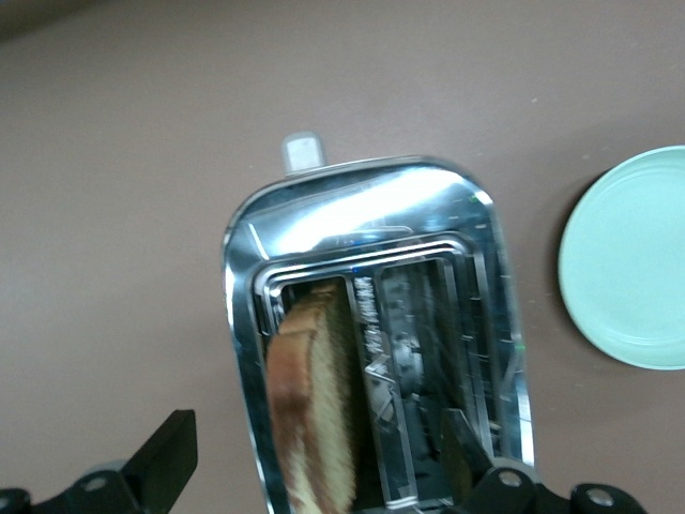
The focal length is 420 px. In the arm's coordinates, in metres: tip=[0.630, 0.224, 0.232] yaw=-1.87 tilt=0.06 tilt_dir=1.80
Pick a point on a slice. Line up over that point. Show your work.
Slice: at (317, 406)
Going straight down, the gripper lands at: (325, 394)
Offset right in the picture ≈ -0.003 m
Offset up in the picture ≈ -0.003 m
Picture right, in the arm's axes = (cos(yaw), sin(yaw)) = (cos(-1.87), sin(-1.87)) = (-0.295, -0.956)
Picture up, in the arm's axes = (-sin(yaw), cos(yaw)) = (0.956, -0.295)
Move = offset right × picture right + offset up × picture up = -0.003 × (-0.295, -0.956) + (-0.003) × (0.956, -0.295) = (-0.002, 0.004) m
Goal = tip + move = (0.630, 0.224) + (-0.002, 0.004) = (0.628, 0.228) m
Distance to move = √((-0.002)² + 0.004²) = 0.004 m
Lined up to begin with (within 0.02 m)? 0.004 < 0.02, so yes
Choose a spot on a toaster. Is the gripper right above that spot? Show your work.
Toaster: at (402, 229)
Going straight down, the gripper lands at: (325, 394)
Offset right in the picture ≈ 0.038 m
Offset up in the picture ≈ 0.071 m
Picture right, in the arm's axes = (cos(yaw), sin(yaw)) = (cos(-1.87), sin(-1.87)) = (-0.295, -0.956)
Picture up, in the arm's axes = (-sin(yaw), cos(yaw)) = (0.956, -0.295)
Move = offset right × picture right + offset up × picture up = 0.038 × (-0.295, -0.956) + 0.071 × (0.956, -0.295) = (0.057, -0.057) m
Goal = tip + move = (0.630, 0.224) + (0.057, -0.057) = (0.687, 0.167) m
Distance to move = √(0.057² + (-0.057)²) = 0.081 m
Lined up (within 0.02 m)? 0.081 ≥ 0.02, so no
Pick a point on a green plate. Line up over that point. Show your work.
Green plate: at (622, 254)
Going straight down, the gripper lands at: (325, 394)
Offset right in the picture ≈ 0.256 m
Offset up in the picture ≈ 0.037 m
Picture right, in the arm's axes = (cos(yaw), sin(yaw)) = (cos(-1.87), sin(-1.87)) = (-0.295, -0.956)
Picture up, in the arm's axes = (-sin(yaw), cos(yaw)) = (0.956, -0.295)
Move = offset right × picture right + offset up × picture up = 0.256 × (-0.295, -0.956) + 0.037 × (0.956, -0.295) = (-0.040, -0.256) m
Goal = tip + move = (0.630, 0.224) + (-0.040, -0.256) = (0.590, -0.032) m
Distance to move = √((-0.040)² + (-0.256)²) = 0.259 m
Lined up to begin with (within 0.02 m)? 0.259 ≥ 0.02, so no
